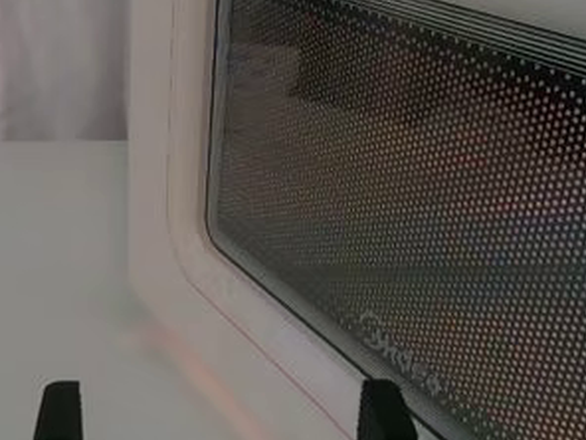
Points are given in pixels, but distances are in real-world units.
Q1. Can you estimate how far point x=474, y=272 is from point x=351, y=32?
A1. Looks like 0.080 meters.

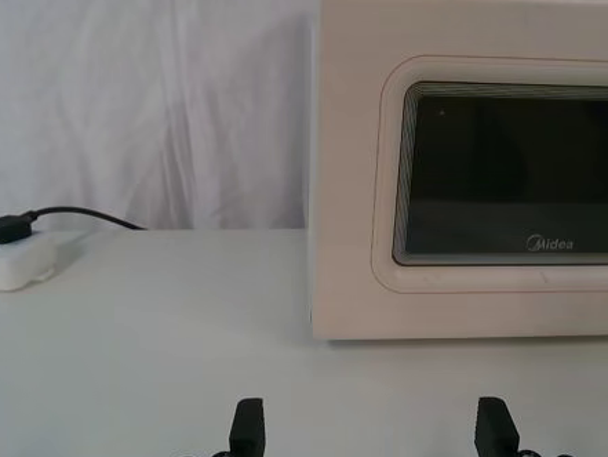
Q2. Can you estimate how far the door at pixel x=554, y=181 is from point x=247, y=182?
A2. Looks like 0.402 meters.

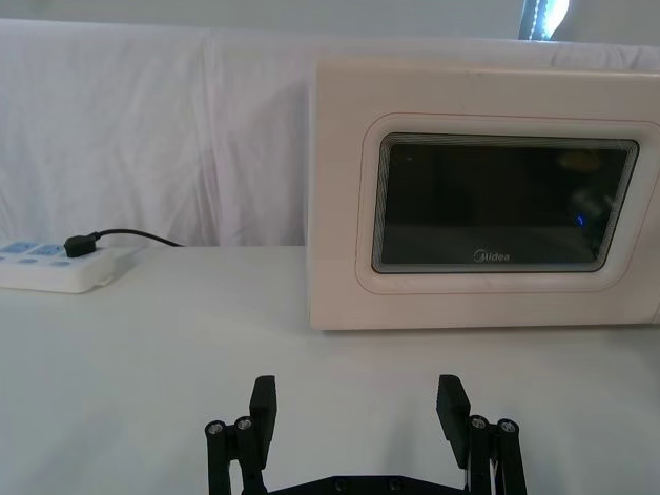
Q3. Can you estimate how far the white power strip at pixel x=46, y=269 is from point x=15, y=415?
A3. Looks like 0.212 meters.

